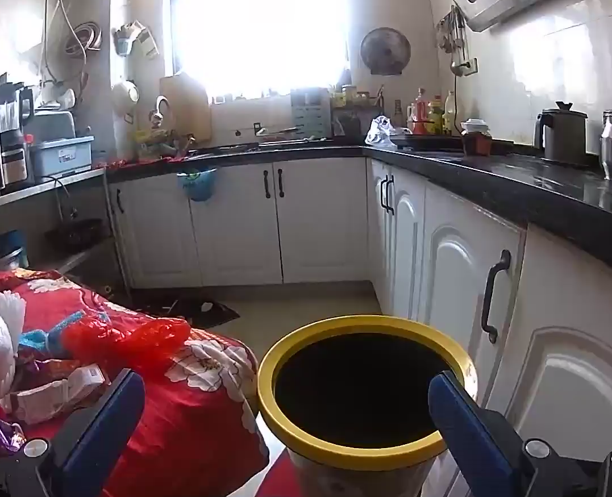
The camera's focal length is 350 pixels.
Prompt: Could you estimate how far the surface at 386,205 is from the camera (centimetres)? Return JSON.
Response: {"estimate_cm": 115.1}

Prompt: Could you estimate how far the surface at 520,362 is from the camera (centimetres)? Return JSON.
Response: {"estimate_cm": 33.4}

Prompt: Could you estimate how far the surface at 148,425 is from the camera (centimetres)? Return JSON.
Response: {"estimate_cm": 24.9}

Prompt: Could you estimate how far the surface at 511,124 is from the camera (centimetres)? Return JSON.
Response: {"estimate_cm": 117.1}

